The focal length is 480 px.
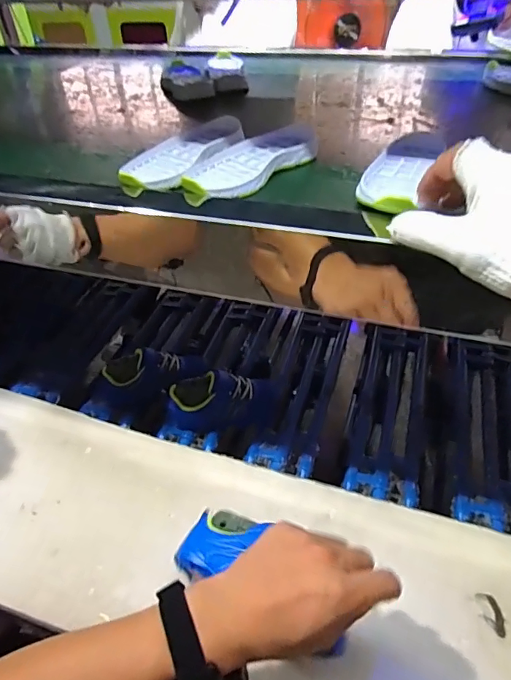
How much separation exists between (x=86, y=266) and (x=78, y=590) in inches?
18.97

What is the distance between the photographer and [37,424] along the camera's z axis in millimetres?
625

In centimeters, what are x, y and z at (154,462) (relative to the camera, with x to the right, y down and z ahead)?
(-12.7, 15.4, 59.5)

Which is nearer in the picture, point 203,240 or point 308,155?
point 308,155

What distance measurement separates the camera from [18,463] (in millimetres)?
585

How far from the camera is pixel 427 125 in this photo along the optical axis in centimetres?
64.1

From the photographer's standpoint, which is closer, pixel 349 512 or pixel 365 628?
pixel 365 628

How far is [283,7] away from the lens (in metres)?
1.444

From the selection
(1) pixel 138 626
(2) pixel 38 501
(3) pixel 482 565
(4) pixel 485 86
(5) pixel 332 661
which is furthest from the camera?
(4) pixel 485 86

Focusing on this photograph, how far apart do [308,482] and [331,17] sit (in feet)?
6.240

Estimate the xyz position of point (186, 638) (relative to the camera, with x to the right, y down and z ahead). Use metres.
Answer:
(-0.048, 0.206, 0.328)

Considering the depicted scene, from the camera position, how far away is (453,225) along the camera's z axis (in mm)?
356

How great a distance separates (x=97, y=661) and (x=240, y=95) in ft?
2.539

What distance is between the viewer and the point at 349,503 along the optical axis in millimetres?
552

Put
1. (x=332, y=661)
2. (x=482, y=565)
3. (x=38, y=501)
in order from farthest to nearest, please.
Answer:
1. (x=38, y=501)
2. (x=482, y=565)
3. (x=332, y=661)

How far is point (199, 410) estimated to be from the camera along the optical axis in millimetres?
691

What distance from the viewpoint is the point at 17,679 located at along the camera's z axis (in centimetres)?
29.1

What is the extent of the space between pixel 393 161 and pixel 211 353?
462 millimetres

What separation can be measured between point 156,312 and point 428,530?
62.5 cm

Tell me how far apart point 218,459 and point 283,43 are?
4.580ft

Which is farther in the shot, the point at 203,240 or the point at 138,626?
the point at 203,240

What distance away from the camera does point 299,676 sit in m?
0.435

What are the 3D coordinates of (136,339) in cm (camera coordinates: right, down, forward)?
(-22.7, -0.1, 89.8)
